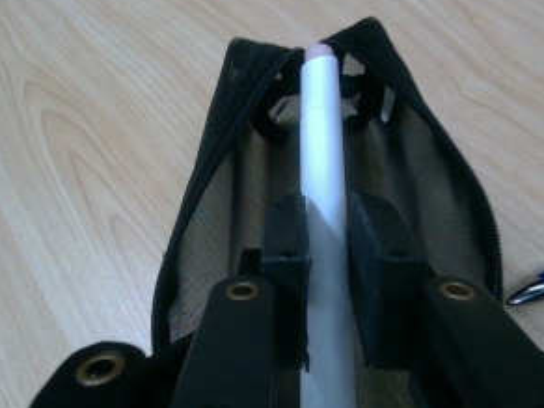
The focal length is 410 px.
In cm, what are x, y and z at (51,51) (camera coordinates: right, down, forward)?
(-14.0, -9.7, 26.2)

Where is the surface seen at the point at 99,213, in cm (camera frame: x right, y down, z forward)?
(-8.7, 0.5, 20.8)

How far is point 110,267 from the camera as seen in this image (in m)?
0.195

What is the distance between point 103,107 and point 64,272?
9.7 centimetres

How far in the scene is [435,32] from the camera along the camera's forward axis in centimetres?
22.4

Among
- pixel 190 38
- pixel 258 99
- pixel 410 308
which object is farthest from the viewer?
pixel 190 38

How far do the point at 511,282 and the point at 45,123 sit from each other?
0.255 meters

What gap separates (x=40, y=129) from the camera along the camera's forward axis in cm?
23.7

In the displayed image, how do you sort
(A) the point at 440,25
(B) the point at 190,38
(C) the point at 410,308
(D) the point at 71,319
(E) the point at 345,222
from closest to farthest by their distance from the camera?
1. (C) the point at 410,308
2. (E) the point at 345,222
3. (D) the point at 71,319
4. (A) the point at 440,25
5. (B) the point at 190,38

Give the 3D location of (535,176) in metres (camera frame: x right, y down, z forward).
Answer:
(0.122, -0.013, 0.183)

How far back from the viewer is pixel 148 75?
242mm

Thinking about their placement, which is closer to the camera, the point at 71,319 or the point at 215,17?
the point at 71,319

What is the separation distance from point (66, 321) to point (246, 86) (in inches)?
5.38

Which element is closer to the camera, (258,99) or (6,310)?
(258,99)

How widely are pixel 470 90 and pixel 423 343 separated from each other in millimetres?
176

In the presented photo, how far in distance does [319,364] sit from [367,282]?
0.022 m

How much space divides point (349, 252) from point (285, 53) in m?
0.078

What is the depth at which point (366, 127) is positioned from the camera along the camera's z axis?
0.669ft

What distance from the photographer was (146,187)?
0.210m

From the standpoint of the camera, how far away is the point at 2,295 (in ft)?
0.648

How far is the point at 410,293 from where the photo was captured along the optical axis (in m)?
0.074

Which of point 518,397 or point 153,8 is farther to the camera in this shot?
point 153,8

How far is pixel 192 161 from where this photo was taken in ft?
0.697
